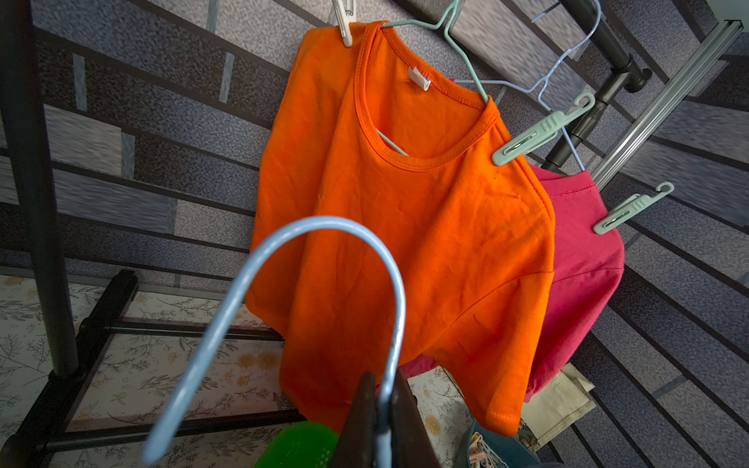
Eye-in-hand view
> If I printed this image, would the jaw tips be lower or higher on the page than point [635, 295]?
Lower
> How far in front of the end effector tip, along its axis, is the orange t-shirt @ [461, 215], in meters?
0.170 m
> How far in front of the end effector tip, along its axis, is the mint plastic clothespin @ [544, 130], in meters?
0.166 m
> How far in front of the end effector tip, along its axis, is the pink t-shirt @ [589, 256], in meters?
0.219 m
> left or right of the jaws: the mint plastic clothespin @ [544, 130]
Right
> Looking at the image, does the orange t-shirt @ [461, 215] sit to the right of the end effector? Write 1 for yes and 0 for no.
1
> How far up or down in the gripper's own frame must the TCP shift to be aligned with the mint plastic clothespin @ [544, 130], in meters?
0.060 m up
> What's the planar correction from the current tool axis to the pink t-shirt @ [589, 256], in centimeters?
26.4 cm to the right, then 8.5 cm down
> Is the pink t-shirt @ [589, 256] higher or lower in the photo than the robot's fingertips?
Higher
